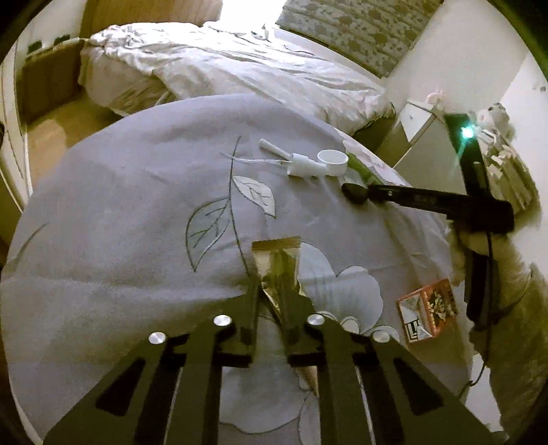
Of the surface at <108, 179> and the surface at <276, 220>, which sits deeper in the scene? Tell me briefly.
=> The surface at <276, 220>.
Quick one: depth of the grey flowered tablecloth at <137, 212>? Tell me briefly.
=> The depth is 11.7 cm.
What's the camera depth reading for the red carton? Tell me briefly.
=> It's about 13.4 cm away.
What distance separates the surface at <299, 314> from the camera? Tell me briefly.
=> 8.8 cm from the camera.
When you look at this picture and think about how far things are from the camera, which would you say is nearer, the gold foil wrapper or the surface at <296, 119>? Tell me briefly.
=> the gold foil wrapper
